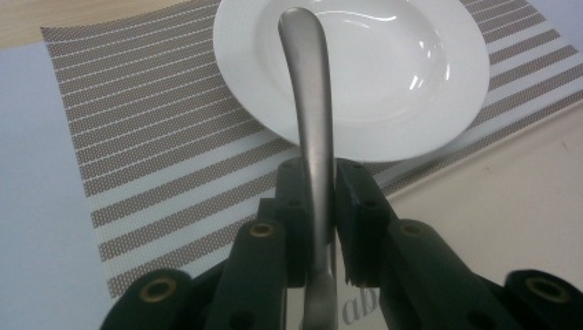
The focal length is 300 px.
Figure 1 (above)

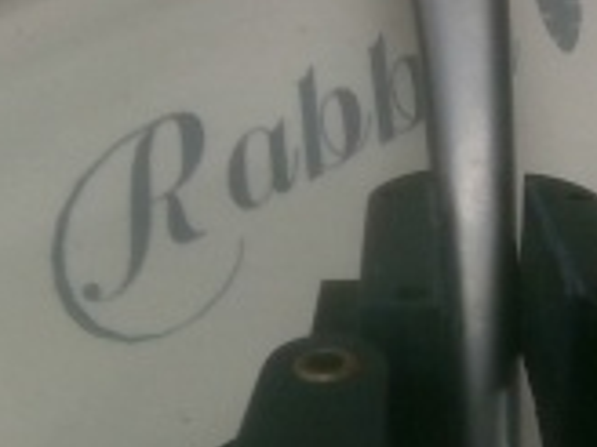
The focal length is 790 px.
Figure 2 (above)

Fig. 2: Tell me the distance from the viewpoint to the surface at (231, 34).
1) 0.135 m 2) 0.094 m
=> 1
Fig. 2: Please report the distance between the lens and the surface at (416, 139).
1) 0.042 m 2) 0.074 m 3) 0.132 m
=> 3
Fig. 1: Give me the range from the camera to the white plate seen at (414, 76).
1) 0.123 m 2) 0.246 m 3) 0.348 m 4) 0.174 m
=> 2
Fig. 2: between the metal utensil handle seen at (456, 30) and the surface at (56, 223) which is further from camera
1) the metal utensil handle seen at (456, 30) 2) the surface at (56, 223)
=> 2
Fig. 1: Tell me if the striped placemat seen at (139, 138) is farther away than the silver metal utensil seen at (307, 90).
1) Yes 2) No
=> 1
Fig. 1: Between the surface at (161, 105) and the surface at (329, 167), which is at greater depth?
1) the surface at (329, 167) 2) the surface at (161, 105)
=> 2
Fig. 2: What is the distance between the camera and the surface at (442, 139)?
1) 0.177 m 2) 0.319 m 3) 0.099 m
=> 3
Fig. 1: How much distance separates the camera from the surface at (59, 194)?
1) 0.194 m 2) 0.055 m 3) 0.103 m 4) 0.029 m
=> 1
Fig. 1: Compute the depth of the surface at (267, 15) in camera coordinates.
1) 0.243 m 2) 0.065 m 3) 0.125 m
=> 1
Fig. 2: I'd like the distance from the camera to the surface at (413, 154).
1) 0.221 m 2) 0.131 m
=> 2
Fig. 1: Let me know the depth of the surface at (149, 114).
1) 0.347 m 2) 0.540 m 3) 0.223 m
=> 3
